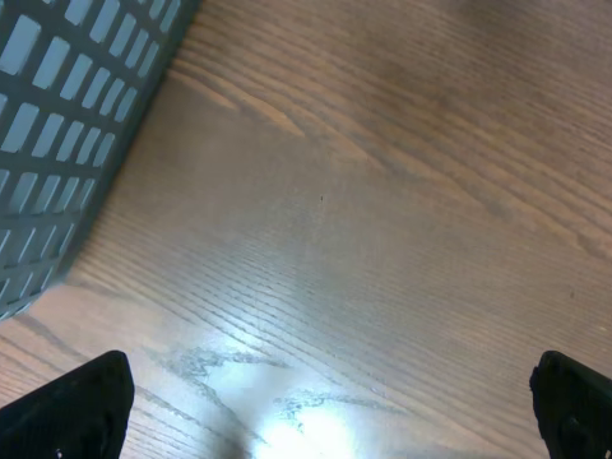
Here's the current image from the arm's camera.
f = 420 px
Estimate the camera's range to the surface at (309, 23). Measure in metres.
0.347 metres
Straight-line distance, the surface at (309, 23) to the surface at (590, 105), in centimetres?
24.4 centimetres
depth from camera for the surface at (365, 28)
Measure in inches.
13.5 inches
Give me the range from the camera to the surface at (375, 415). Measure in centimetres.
34.8 centimetres
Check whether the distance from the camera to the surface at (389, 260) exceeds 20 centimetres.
yep
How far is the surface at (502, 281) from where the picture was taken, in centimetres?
33.7 centimetres
